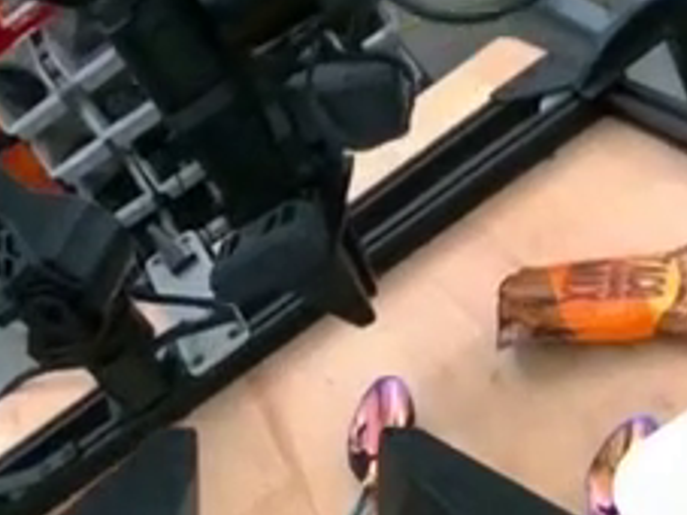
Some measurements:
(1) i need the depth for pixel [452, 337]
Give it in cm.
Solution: 60.3
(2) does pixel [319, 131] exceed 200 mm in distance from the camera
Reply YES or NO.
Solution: YES
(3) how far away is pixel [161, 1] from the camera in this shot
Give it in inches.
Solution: 17.5
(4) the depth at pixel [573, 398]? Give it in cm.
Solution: 52.1
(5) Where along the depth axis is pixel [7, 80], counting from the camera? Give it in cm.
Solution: 220.5
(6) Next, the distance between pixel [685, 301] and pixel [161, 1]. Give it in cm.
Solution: 29.4
